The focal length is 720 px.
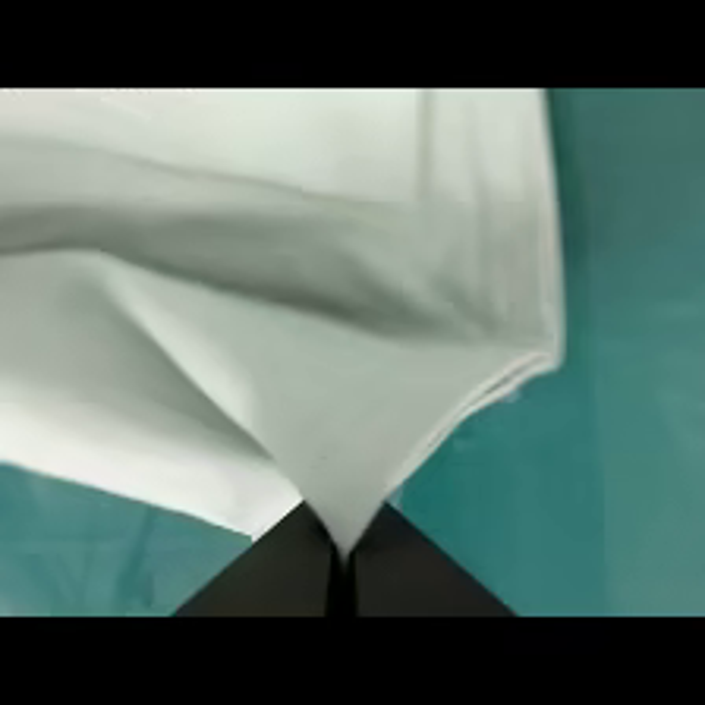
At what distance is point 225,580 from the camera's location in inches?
4.46

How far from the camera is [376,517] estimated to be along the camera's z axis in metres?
0.14

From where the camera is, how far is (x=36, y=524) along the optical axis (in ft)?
1.16

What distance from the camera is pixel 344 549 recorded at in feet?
0.42

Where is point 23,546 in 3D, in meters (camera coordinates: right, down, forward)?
(-0.142, 0.078, 0.364)

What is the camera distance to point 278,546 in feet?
0.42

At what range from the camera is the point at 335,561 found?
0.402 feet

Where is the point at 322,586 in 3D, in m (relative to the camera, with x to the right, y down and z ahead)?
(0.002, 0.030, 0.111)

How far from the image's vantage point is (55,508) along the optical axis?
0.35 m

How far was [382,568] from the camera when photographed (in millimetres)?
122

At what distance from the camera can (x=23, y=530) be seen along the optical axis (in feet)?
1.17
